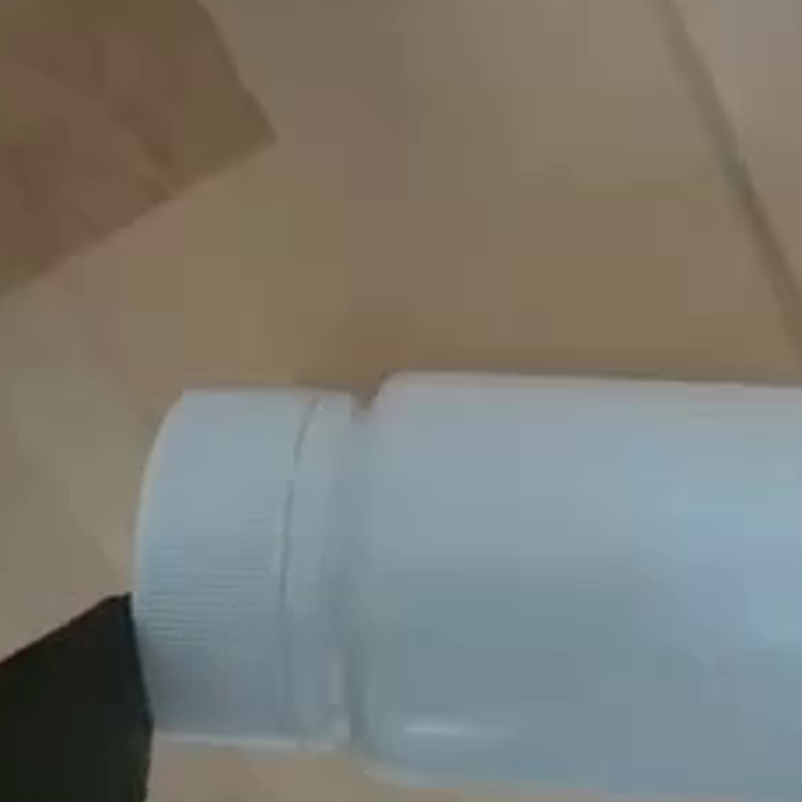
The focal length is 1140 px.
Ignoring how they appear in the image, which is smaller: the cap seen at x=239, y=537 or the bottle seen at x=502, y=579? the cap
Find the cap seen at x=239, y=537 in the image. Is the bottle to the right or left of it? right
